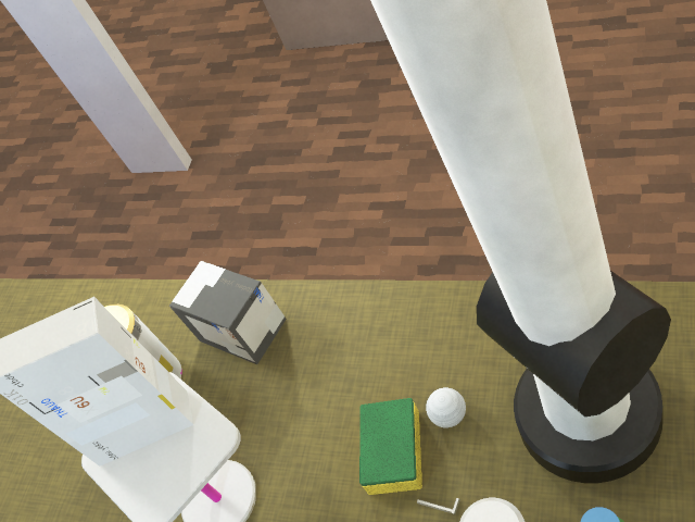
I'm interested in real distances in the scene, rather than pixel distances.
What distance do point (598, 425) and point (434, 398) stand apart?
16.5cm

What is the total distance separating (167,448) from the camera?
785 mm

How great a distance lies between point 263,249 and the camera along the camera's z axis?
206.4 centimetres

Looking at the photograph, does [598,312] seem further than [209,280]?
No

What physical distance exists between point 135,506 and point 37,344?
18.3 cm

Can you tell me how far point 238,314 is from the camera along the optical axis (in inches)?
36.50

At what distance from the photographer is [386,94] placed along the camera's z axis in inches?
88.70

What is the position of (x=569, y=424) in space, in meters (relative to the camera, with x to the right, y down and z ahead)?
(0.199, 0.146, 0.755)

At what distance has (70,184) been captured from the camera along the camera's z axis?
2437 mm

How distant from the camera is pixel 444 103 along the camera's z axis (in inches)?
16.94

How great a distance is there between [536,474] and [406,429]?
0.132 meters

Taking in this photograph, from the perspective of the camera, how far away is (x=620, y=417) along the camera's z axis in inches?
29.97

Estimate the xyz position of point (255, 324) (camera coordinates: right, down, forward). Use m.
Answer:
(-0.103, 0.071, 0.958)

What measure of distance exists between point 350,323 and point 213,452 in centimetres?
26.2

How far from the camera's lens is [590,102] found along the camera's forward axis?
201.6 centimetres

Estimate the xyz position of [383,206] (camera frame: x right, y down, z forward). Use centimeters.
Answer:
(8.7, -13.1, 202.6)

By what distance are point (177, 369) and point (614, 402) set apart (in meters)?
0.517

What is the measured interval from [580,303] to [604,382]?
0.090m

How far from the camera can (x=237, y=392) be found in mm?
968
